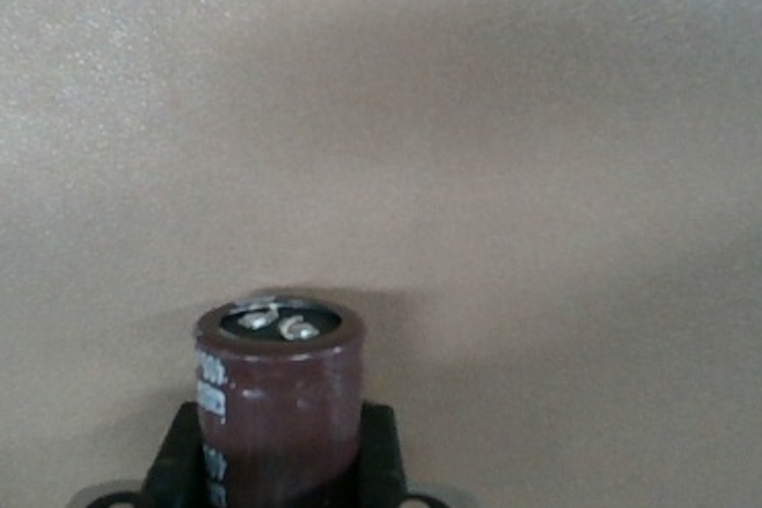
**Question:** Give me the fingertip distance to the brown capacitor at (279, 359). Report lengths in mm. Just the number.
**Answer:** 52

